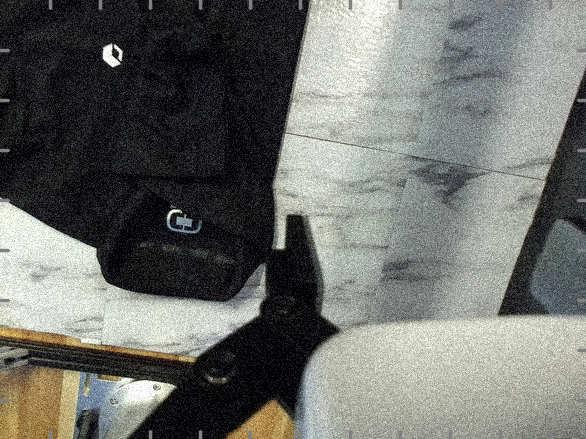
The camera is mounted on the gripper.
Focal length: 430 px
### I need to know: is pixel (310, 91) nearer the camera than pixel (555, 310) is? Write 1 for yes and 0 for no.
0

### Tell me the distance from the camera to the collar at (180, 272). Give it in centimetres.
46.1 cm.

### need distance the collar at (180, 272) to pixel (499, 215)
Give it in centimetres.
36.4 cm.

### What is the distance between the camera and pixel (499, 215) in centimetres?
51.4 cm.

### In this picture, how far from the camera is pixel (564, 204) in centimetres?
51.6 cm.

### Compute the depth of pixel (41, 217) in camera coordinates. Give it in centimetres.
43.2 cm.

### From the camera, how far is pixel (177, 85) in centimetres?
41.0 cm.

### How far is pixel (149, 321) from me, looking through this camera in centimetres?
48.5 cm.

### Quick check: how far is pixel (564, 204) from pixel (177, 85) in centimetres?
44.2 cm.

